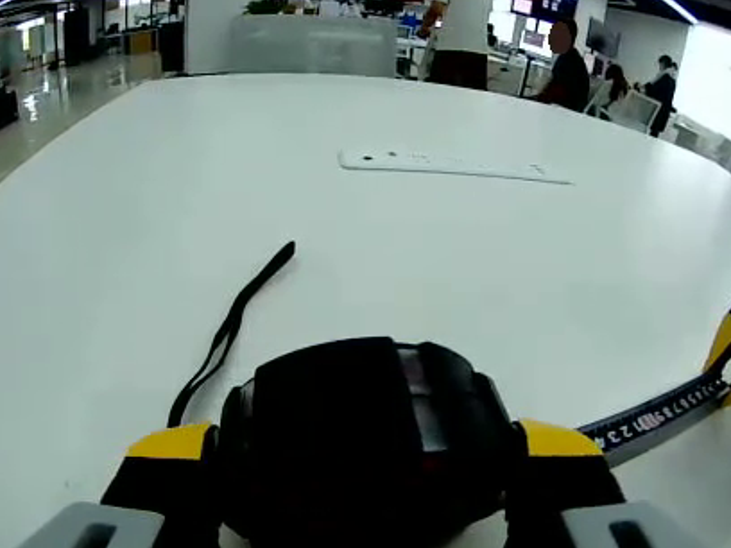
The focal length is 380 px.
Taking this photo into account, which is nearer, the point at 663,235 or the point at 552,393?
the point at 552,393

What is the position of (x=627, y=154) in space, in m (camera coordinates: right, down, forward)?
(0.599, -0.269, 0.681)

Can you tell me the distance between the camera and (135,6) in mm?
3765

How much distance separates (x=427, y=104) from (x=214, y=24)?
16.730 ft

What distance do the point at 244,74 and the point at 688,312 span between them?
98.3 cm

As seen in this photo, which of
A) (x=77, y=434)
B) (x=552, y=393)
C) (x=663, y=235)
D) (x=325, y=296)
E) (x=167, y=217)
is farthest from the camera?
(x=663, y=235)

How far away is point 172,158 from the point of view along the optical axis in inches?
14.31

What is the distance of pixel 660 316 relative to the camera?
23.6 cm

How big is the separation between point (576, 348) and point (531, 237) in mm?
129

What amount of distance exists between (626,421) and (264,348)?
19.3cm

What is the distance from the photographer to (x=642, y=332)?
22.0 centimetres

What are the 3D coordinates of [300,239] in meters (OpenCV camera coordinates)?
(-0.046, -0.025, 0.264)

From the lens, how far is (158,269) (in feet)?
0.725

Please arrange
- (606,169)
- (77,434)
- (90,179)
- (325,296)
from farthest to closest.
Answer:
(606,169) > (90,179) > (325,296) > (77,434)

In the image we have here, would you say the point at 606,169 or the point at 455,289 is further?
the point at 606,169

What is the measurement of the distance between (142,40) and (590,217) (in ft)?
19.789

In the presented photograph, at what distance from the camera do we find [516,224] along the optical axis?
32.0 cm

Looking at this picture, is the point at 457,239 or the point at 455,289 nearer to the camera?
the point at 455,289

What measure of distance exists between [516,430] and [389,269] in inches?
6.39

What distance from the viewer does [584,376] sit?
18.7 centimetres

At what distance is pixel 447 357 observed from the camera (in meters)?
0.095

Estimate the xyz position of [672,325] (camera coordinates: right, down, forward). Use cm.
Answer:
(24.7, 4.4, 22.9)

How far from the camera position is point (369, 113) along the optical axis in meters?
0.565
